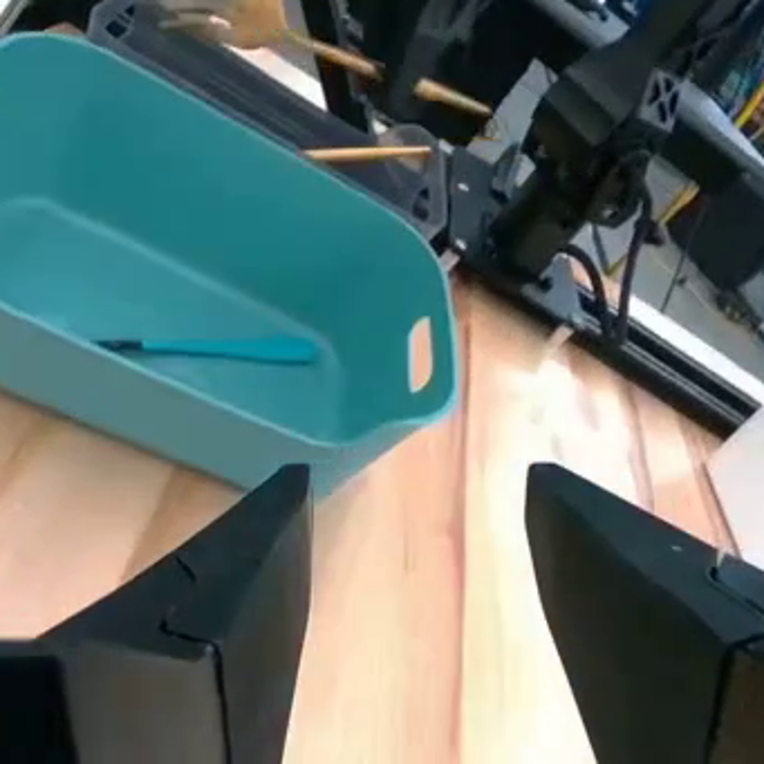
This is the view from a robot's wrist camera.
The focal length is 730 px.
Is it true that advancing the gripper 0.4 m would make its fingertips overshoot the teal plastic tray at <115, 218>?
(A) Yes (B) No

(A)

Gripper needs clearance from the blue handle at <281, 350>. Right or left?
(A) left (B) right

(B)

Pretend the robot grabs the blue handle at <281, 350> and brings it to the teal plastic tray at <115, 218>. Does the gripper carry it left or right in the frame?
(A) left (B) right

(A)

